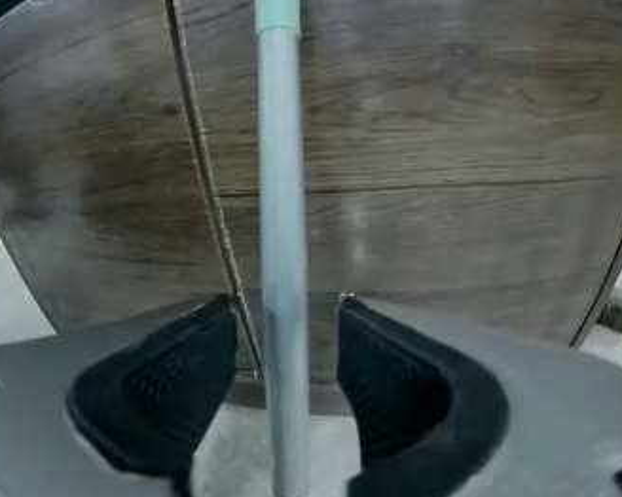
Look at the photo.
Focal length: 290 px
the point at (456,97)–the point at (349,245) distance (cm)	14.1
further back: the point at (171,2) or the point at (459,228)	point at (459,228)
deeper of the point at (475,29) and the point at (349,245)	point at (349,245)
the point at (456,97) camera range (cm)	16.5
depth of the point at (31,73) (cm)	16.6
